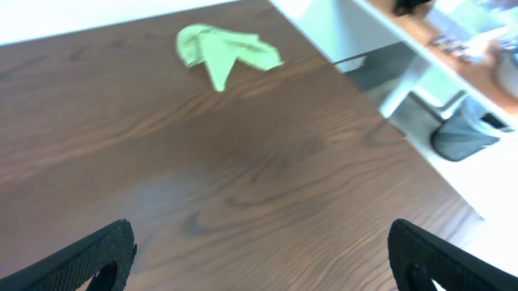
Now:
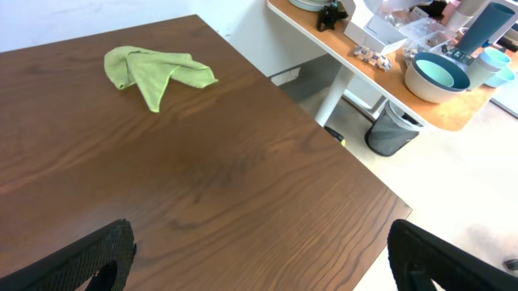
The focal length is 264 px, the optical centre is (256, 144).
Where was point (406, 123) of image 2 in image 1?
[485, 126]
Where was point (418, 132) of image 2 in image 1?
[498, 139]
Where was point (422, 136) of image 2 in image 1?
[504, 143]
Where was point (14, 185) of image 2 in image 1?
[98, 145]
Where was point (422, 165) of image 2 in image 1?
[499, 176]
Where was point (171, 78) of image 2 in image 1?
[237, 58]
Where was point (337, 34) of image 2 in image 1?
[417, 20]
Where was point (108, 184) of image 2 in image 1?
[174, 155]
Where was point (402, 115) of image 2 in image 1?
[482, 117]
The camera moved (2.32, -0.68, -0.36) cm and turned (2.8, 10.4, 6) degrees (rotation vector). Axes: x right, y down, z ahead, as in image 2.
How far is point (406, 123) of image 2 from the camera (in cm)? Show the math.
Match in image 1: (485, 126)
Lens distortion: small
With the camera's turn undone = (485, 126) rotated by (-2.8, -10.4, -6) degrees = (409, 122)
Parallax in x = 409 - 406 = 3 px, too small to triangulate
Depth by eye ≈ 156.2 cm
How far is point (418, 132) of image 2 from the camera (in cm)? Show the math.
Match in image 1: (498, 139)
Lens distortion: small
With the camera's turn undone = (498, 139) rotated by (-2.8, -10.4, -6) degrees = (421, 132)
Parallax in x = 421 - 418 = 3 px, too small to triangulate
Depth by eye ≈ 159.8 cm
